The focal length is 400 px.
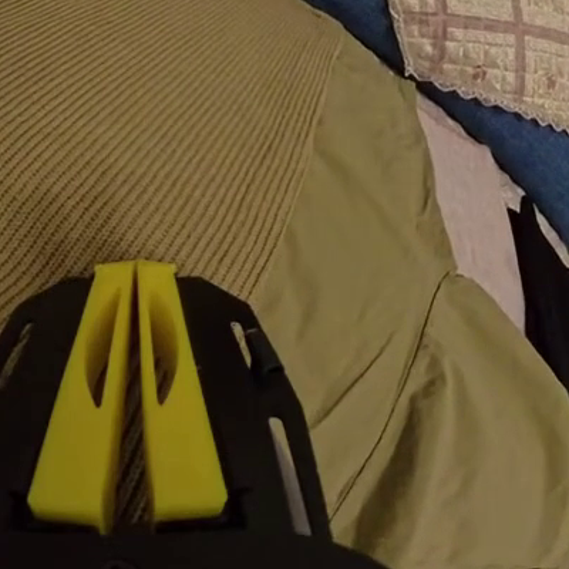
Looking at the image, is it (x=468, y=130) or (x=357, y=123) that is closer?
(x=357, y=123)

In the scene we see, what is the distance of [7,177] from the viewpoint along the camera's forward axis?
18.2 cm

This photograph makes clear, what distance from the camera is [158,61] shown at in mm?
297

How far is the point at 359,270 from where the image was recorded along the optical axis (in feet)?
1.039

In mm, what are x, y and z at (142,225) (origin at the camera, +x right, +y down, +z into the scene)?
(-82, -35, 222)

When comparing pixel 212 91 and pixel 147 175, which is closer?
pixel 147 175

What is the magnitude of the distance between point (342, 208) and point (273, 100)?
0.413ft

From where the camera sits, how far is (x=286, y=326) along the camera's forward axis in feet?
0.848

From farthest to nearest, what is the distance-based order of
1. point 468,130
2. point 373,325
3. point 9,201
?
point 468,130, point 373,325, point 9,201

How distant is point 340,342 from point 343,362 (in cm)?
1.4

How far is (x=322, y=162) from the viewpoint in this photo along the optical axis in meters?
0.355

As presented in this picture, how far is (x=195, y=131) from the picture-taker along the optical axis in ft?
0.925

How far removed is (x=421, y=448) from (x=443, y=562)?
0.123 meters

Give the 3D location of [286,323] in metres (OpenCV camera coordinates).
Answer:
(0.002, 0.025, 0.259)

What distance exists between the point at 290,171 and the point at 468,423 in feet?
0.852

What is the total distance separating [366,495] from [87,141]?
1.020ft

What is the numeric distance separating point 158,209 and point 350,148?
242 mm

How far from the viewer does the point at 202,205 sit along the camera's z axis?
0.254 meters

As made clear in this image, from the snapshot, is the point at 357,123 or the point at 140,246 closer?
the point at 140,246

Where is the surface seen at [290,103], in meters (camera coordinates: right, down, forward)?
(0.014, -0.177, 0.379)

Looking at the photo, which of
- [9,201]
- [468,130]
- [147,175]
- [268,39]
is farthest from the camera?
[468,130]

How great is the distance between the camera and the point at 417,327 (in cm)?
32.6

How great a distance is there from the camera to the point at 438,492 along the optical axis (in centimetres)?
30.1
